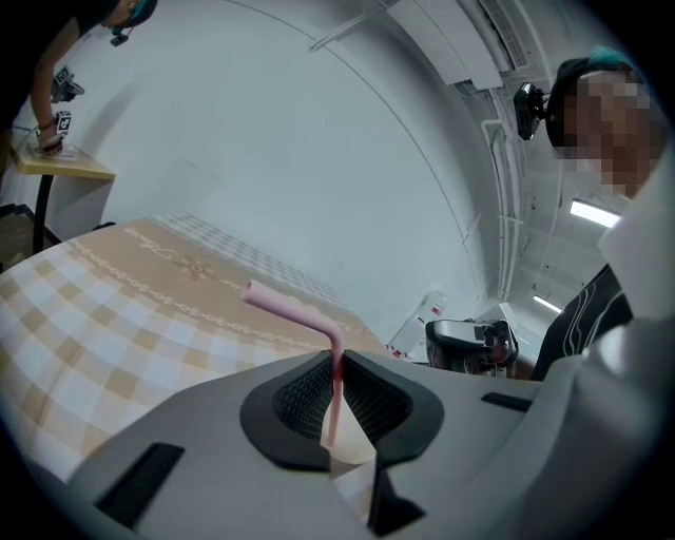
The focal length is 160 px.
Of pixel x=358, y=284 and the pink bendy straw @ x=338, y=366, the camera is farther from pixel x=358, y=284.
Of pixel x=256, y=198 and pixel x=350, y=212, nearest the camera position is pixel x=256, y=198.
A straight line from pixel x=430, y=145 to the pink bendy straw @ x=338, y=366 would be one thousand five hundred twenty-five millimetres long.
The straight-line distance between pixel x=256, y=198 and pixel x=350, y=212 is five hundred twelve millimetres.
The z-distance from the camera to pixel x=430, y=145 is nine hundred thirty-eight millimetres.
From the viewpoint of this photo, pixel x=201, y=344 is one hundred sixty-six millimetres away.
